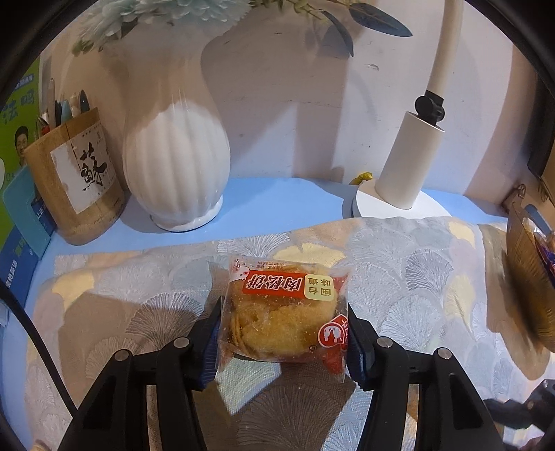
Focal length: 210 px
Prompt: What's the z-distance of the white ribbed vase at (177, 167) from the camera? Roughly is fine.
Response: The white ribbed vase at (177, 167) sits about 12 cm away.

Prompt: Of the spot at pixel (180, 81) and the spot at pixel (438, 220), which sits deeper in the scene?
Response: The spot at pixel (438, 220) is farther.

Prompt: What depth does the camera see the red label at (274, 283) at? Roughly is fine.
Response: Its depth is about 11 cm.

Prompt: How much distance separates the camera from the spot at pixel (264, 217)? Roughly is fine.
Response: About 20 cm from the camera.

